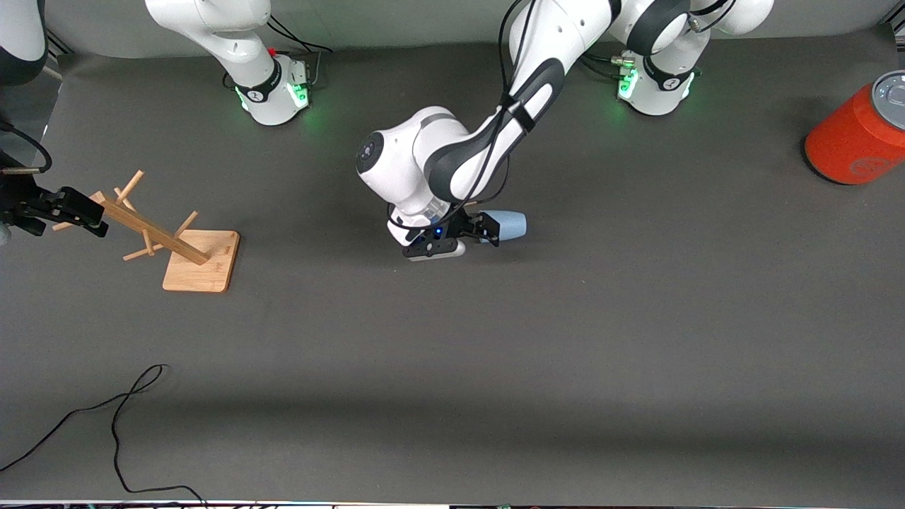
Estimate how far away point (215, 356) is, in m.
1.044
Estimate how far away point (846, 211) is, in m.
1.106
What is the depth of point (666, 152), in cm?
118.8
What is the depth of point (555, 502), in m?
0.923
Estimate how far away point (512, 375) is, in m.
1.011
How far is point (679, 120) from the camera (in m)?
1.216
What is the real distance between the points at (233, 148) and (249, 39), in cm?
30.5
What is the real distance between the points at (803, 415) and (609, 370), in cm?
39.5
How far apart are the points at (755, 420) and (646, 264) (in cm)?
38.5
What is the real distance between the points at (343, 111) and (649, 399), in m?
1.048
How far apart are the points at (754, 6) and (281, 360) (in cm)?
119.1
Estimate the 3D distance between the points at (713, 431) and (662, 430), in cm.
10.5
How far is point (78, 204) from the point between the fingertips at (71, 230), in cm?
10.5
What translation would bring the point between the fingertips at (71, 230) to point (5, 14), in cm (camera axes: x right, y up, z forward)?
13.3, 19.2, -23.7
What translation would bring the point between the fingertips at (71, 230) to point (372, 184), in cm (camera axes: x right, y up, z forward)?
43.3, 7.4, 4.3
